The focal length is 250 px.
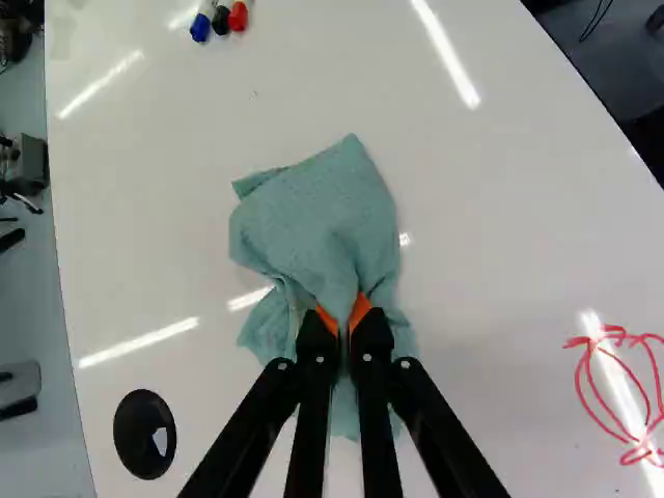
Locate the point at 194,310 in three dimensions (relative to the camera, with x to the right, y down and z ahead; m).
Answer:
(-0.153, 0.055, 0.258)

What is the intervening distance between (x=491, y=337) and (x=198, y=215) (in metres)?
0.303

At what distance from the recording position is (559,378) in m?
0.172

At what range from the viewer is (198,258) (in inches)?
10.42

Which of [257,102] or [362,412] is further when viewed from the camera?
[257,102]

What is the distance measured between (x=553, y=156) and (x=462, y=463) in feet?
0.730

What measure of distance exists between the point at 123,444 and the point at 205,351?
147 mm

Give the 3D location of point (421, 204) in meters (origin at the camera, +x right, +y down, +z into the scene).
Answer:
(0.069, -0.046, 0.212)

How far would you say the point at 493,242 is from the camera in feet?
0.638

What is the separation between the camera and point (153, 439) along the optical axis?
0.251 metres

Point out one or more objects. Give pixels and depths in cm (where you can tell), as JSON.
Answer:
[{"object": "red scribble", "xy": [643, 387]}, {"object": "green towel", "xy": [323, 222], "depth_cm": 21.0}, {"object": "markers", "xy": [220, 19], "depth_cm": 28.2}, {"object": "white table", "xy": [188, 239], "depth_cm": 27.2}]

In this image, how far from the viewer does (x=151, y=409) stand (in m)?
0.256

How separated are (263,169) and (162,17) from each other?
1.003 feet

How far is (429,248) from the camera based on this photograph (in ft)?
0.677

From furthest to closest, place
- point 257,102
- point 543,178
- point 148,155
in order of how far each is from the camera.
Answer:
point 148,155 > point 257,102 > point 543,178

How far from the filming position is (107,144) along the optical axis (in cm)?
32.6

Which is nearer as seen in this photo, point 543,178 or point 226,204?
point 543,178

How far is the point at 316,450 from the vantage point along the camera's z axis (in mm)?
88
